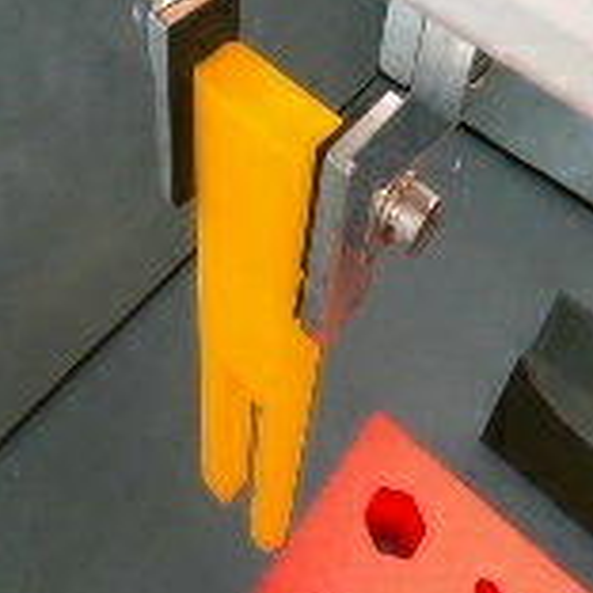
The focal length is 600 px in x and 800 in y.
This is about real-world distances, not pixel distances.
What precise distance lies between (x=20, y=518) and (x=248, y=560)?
15.3cm

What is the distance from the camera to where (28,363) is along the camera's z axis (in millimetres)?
403

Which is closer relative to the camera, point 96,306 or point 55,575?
point 55,575

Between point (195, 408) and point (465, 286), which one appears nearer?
point (195, 408)

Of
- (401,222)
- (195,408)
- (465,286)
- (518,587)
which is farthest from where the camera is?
(465,286)

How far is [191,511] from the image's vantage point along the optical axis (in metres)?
0.39

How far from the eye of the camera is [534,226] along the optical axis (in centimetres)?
55.6

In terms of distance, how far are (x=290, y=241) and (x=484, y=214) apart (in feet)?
1.50

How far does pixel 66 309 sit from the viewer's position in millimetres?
422

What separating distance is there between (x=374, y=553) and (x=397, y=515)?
0.04 m

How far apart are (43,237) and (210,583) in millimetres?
217

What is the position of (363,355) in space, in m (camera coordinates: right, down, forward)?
(0.050, 0.035, 0.467)

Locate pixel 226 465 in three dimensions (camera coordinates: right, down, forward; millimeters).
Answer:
(-27, 49, 226)

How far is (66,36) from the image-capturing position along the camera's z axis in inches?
16.83

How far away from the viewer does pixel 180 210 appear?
0.49 meters

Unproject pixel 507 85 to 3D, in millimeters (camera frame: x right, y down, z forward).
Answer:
(197, -149, 603)

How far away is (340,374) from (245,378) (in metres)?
0.28

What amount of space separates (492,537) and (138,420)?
237mm

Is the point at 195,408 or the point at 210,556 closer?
the point at 210,556

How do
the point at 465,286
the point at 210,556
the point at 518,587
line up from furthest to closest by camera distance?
the point at 465,286 → the point at 210,556 → the point at 518,587

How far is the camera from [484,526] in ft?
1.15

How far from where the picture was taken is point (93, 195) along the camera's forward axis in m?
0.44

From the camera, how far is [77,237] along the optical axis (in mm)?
429
